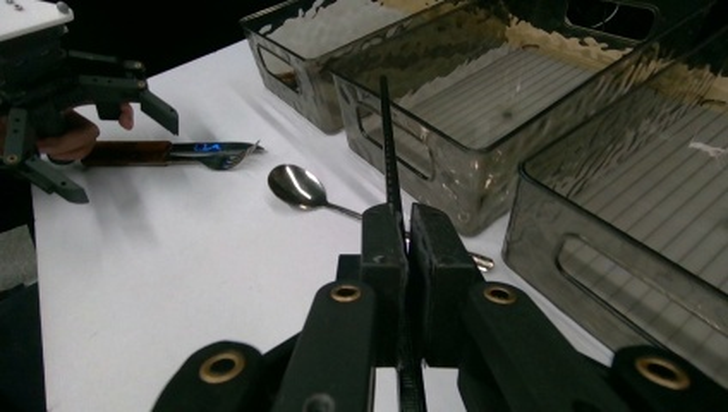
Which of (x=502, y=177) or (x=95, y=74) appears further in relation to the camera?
(x=95, y=74)

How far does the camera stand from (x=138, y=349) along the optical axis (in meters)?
0.238

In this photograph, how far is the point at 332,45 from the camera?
473 millimetres

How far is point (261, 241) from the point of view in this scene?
0.926 feet

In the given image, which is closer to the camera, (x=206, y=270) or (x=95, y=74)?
(x=206, y=270)

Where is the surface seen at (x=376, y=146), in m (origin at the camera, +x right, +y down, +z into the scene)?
(0.010, -0.046, 0.290)

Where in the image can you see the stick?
(388, 146)

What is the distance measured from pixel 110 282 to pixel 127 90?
16.3 centimetres

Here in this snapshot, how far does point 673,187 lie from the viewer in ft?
0.837

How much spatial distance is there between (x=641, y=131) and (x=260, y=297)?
29.3cm

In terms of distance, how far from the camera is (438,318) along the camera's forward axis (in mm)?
73

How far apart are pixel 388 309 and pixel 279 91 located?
38.0 centimetres

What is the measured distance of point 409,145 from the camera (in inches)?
9.81

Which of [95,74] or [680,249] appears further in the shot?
[95,74]

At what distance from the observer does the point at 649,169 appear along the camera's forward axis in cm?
27.0

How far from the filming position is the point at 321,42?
1.520ft

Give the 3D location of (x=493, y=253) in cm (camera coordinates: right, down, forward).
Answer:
(8.5, 3.1, 24.3)

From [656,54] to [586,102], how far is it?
0.080m
